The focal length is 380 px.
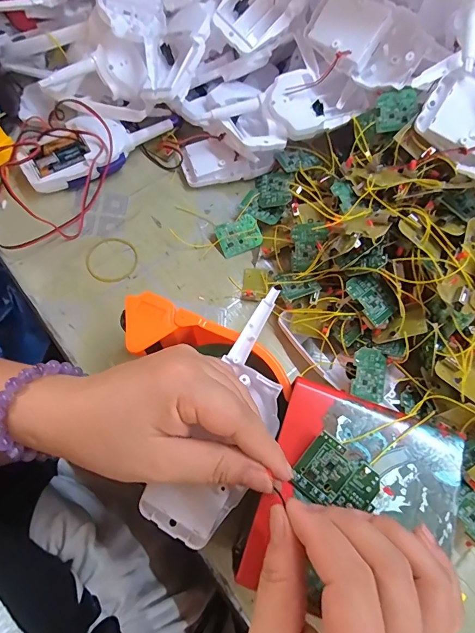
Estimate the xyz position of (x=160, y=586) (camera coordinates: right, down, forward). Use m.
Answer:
(-0.065, 0.226, 0.316)

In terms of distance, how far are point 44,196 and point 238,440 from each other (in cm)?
34.9

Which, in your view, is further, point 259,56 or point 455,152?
point 259,56

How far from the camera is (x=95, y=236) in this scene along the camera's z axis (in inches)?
14.81

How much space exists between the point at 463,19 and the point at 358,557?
1.285 ft

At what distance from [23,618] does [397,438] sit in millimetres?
222

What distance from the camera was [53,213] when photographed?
39.0 cm

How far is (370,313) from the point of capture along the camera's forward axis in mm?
299

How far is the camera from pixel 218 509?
0.223m

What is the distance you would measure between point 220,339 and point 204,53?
0.305 meters

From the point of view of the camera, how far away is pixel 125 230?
1.252 feet

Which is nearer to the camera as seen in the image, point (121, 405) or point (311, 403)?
point (121, 405)

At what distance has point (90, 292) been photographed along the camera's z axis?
1.162ft

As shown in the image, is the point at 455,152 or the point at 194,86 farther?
the point at 194,86

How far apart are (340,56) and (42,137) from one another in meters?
0.301

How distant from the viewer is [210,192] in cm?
40.2

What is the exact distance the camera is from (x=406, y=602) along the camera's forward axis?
144 mm

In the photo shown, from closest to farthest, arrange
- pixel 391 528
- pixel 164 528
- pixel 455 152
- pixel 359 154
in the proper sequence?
pixel 391 528
pixel 164 528
pixel 455 152
pixel 359 154

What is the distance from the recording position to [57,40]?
0.404 metres

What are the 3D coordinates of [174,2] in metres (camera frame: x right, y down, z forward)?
(-0.062, -0.310, 0.372)

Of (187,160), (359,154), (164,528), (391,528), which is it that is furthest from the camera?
(187,160)

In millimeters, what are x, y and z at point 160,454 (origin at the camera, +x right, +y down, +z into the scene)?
(-37, 65, 179)

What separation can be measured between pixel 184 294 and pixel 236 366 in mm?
126
